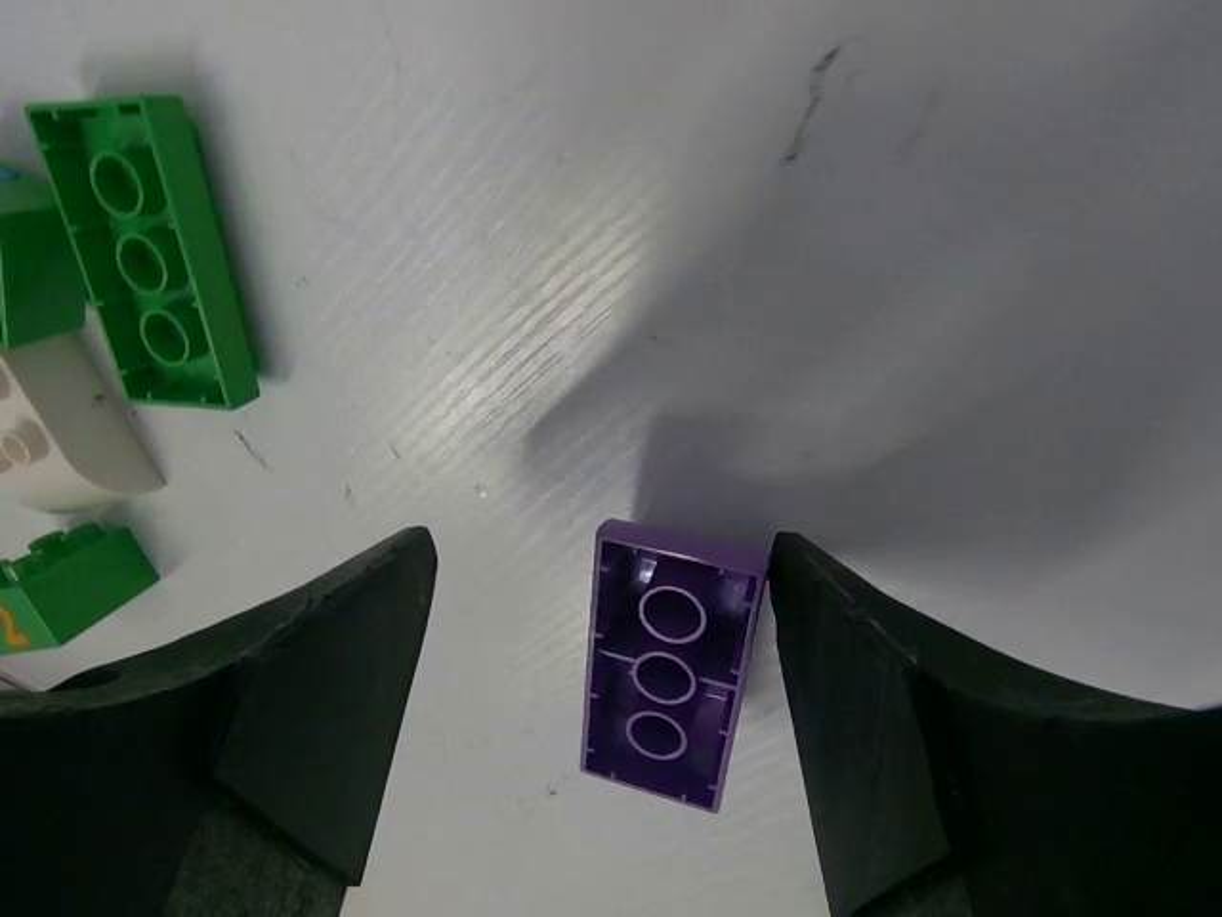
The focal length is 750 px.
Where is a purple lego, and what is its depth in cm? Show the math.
Position in the image: (676, 600)
Edge pixels: (588, 650), (744, 681)
Span in the image = sqrt((744 - 588)^2 + (681 - 650)^2) = 159 px
Actual span: about 3.1 cm
Depth = focal length * actual span / span in the image = 750 * 3.1 / 159 = 14.6 cm
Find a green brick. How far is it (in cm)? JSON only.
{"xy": [125, 167], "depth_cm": 15.4}
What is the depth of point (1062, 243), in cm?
11.7
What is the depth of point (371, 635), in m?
0.115
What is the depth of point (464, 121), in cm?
13.6
